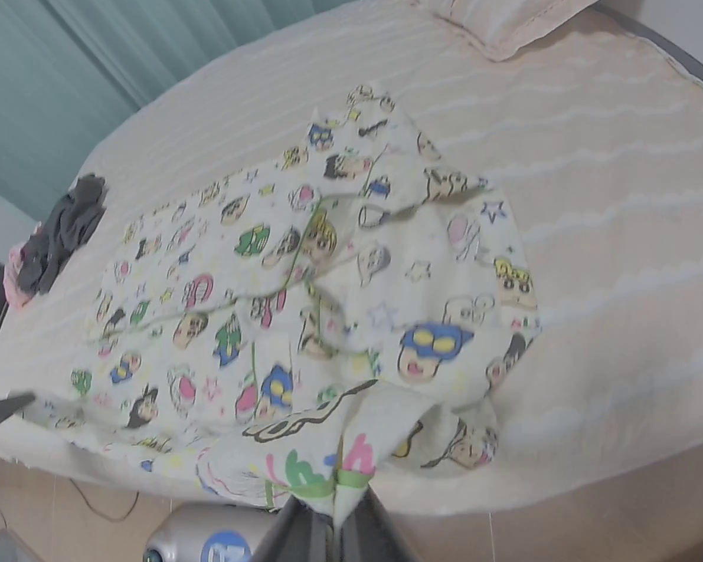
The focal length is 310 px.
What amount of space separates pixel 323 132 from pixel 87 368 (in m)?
0.484

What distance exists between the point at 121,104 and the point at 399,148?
1.894m

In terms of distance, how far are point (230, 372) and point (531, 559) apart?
0.626m

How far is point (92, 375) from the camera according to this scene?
0.329 metres

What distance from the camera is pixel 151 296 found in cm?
37.1

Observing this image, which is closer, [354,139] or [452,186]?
[452,186]

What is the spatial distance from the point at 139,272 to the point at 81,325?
171 millimetres

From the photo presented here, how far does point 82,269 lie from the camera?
53.0 centimetres

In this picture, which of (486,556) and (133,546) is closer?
(486,556)

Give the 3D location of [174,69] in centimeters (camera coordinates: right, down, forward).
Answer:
(-88.3, -113.5, 128.1)

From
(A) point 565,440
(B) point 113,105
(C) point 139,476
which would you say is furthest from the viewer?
(B) point 113,105

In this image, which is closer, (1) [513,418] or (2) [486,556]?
(1) [513,418]

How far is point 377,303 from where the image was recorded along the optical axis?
249mm

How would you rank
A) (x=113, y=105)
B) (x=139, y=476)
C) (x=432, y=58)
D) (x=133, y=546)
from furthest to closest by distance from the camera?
(x=113, y=105), (x=133, y=546), (x=432, y=58), (x=139, y=476)

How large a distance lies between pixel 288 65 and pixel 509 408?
846mm

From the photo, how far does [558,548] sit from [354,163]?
73.0 centimetres

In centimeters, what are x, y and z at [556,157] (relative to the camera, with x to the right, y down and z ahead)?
(22.0, -13.7, 29.0)

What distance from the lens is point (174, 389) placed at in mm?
276

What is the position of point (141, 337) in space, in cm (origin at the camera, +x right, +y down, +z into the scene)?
(-26.1, 6.4, 32.4)

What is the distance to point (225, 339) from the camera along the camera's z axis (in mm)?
281

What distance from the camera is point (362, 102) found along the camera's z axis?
40.8 centimetres

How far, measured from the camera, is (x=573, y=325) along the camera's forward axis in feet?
0.677

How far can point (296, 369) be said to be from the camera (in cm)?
23.0
